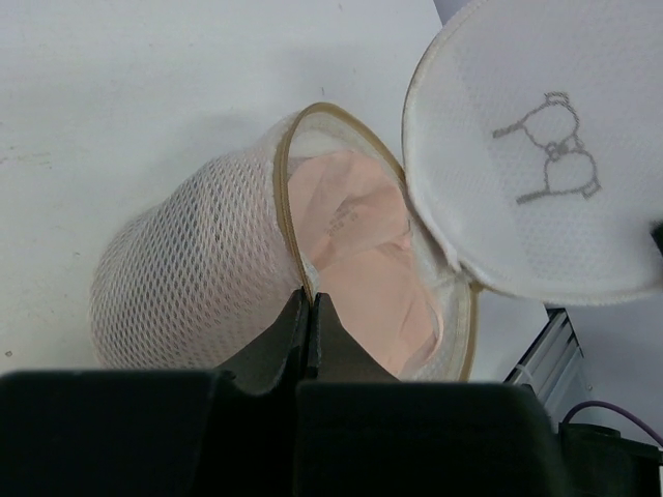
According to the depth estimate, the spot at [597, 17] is 17.8 centimeters from the camera.
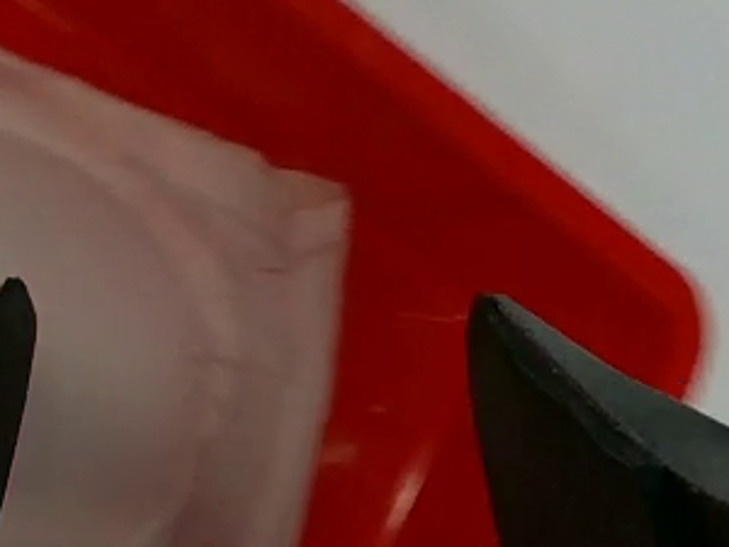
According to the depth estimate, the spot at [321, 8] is 21.0 centimeters from the camera.
